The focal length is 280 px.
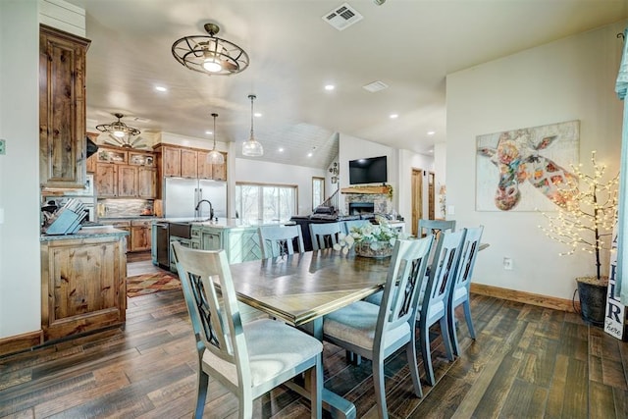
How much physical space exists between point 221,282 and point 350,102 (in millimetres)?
4483

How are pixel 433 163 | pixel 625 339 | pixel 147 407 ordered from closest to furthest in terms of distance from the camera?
pixel 147 407 → pixel 625 339 → pixel 433 163

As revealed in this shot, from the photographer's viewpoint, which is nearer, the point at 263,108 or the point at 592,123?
the point at 592,123

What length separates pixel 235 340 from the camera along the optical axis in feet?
3.49

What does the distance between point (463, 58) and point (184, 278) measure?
12.5 feet

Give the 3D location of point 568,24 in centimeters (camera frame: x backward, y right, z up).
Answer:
(-271, 247, 180)

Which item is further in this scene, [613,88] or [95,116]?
[95,116]

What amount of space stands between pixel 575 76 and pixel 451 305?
282cm

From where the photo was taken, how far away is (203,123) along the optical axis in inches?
240

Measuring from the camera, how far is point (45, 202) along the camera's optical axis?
4062 mm

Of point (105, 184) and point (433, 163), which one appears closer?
point (105, 184)

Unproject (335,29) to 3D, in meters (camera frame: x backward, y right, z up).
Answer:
(-2.76, 0.21, 1.78)

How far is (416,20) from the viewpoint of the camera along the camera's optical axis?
2.63 meters

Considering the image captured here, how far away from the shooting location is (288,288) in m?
1.41

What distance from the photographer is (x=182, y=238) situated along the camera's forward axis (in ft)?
14.6

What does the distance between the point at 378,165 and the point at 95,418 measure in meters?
7.76

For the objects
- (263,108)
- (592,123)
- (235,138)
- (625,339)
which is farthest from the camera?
(235,138)

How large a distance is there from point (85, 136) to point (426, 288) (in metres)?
3.18

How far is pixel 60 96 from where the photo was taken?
2434 millimetres

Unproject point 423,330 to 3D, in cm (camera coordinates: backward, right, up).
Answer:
(-180, 71, -78)

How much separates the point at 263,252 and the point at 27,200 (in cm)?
193

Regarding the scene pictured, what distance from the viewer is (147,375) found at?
188cm

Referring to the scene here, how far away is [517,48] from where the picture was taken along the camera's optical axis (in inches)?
124
